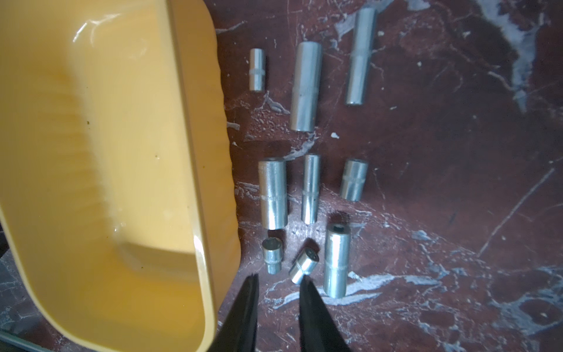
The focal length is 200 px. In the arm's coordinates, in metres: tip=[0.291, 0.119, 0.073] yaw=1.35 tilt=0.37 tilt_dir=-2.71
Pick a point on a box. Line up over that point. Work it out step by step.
Box: at (135, 147)
Spot straight below the gripper: (297, 226)
Offset right in the image ≈ -0.145 m
Offset up in the image ≈ 0.058 m
Image right, in the arm's axes = (cos(yaw), sin(yaw)) = (cos(1.35), sin(1.35)) = (0.219, 0.976)
Image up, in the arm's axes = (-sin(yaw), cos(yaw)) = (-0.976, 0.219)
Move = offset right · image right + offset up · image up = -0.145 · (0.219, 0.976) + 0.058 · (-0.976, 0.219) = (-0.088, -0.129) m
Target = tip + move = (0.291, 0.119) + (-0.088, -0.129) = (0.203, -0.010) m
Distance to move = √((-0.088)² + (-0.129)²) = 0.156 m
Already lined up (within 0.02 m)? 0.156 ≥ 0.02, so no
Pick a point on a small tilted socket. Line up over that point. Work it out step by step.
Small tilted socket: at (303, 265)
Spot straight below the gripper: (297, 226)
Offset right in the image ≈ 0.006 m
Offset up in the image ≈ -0.024 m
Image right, in the arm's axes = (cos(yaw), sin(yaw)) = (cos(1.35), sin(1.35)) = (0.219, 0.976)
Image up, in the arm's axes = (-sin(yaw), cos(yaw)) = (-0.976, 0.219)
Move = offset right · image right + offset up · image up = 0.006 · (0.219, 0.976) + (-0.024) · (-0.976, 0.219) = (0.025, 0.001) m
Target = tip + move = (0.291, 0.119) + (0.025, 0.001) = (0.316, 0.120) m
Distance to move = √(0.025² + 0.001²) = 0.025 m
Already lined up (within 0.02 m)? 0.025 ≥ 0.02, so no
